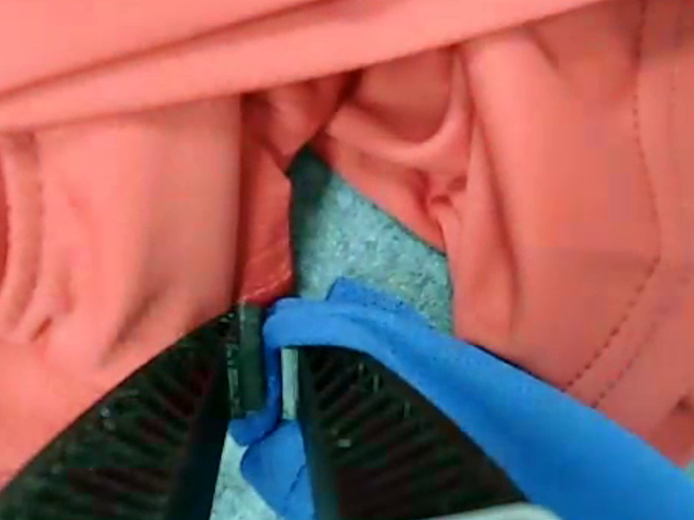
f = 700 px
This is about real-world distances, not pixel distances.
* **point-to-point distance the spot at column 14, row 106–the spot at column 36, row 508:** 0.049 m
* **the spot at column 14, row 106 observed depth:** 0.087 m
* **camera range to the spot at column 88, row 385:** 0.105 m
* **point-to-point distance the spot at column 642, row 19–the spot at column 88, row 385:** 0.102 m
* **Distance (the spot at column 206, row 417, the spot at column 676, row 424):** 0.082 m
* **distance camera to the spot at column 676, row 424:** 0.128 m
* **the spot at column 206, row 417 depth value:** 0.101 m
